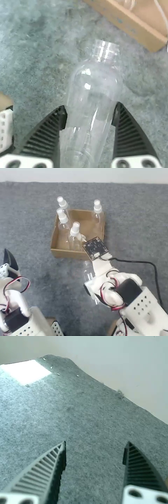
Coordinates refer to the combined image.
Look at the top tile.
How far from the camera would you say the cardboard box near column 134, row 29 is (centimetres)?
Maybe 19.4 cm.

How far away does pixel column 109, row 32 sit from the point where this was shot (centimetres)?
The camera is 23.2 cm from pixel column 109, row 32.

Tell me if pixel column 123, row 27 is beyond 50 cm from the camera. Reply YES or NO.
NO

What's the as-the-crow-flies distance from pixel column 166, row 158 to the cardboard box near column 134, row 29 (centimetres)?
Just about 18.1 cm.

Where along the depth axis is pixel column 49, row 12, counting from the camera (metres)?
Estimated at 0.247 m.

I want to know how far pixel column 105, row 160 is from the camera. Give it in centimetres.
Roughly 22.8 cm.

